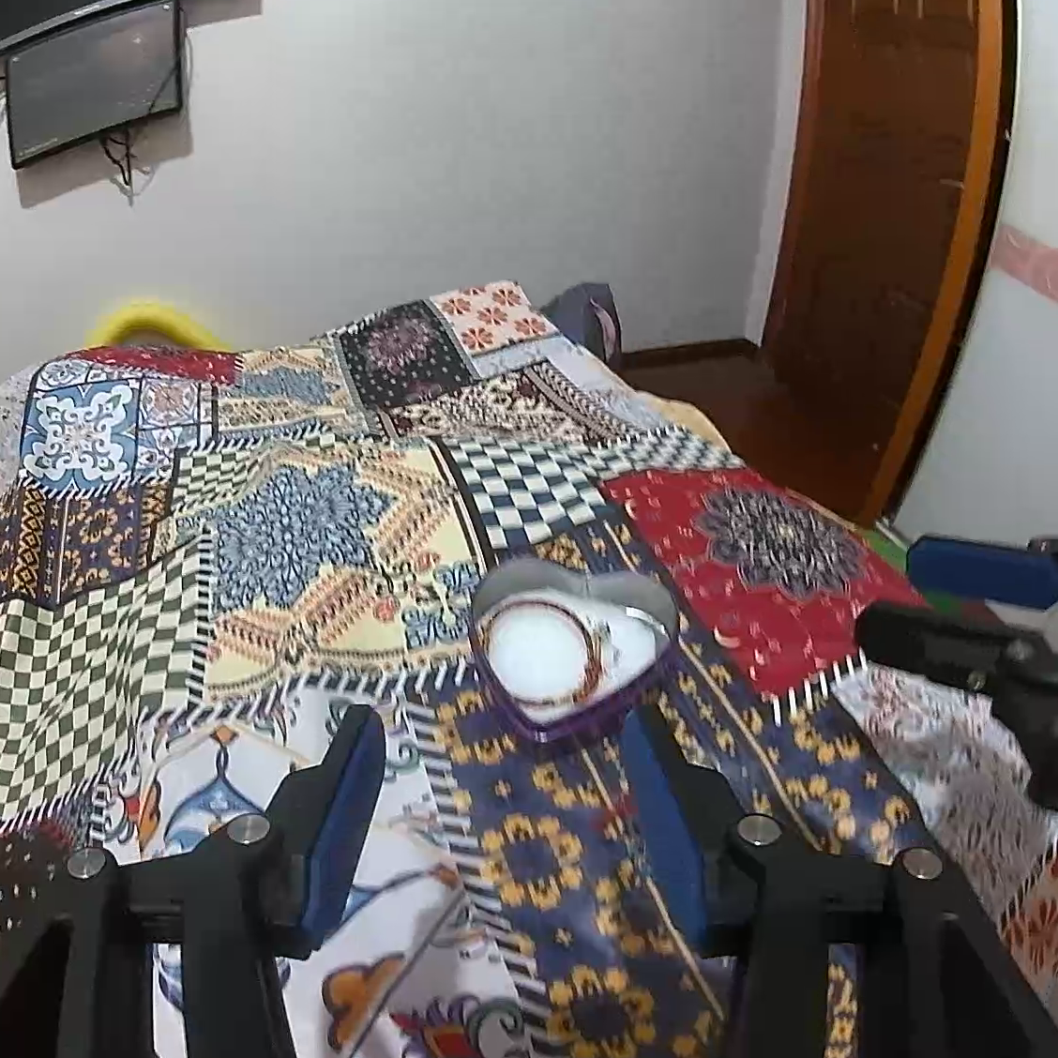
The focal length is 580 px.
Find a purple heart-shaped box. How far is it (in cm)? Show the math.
Position in the image: (627, 593)
Edges: (471, 641), (662, 668)
Size in the image = √((662 − 471)² + (668 − 641)²) = 193 px
Actual size ≈ 8.9 cm
Distance from the camera = focal length × actual size / size in the image = 580 × 8.9 / 193 = 26.7 cm
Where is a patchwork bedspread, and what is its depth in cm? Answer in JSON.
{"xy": [220, 551], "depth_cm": 34.1}
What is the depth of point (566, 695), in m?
0.249
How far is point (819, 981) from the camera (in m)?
0.046
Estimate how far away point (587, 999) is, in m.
0.160
